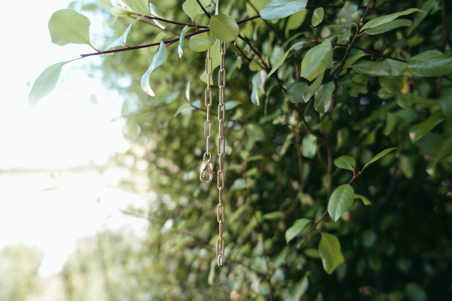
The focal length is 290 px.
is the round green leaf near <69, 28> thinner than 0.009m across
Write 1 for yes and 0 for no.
0
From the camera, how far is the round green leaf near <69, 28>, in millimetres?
167mm
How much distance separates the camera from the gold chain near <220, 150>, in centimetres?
19cm
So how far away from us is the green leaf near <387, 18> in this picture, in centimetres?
14cm
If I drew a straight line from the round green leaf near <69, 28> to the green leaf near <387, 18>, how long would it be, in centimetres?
17cm
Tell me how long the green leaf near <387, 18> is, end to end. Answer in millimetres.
31mm
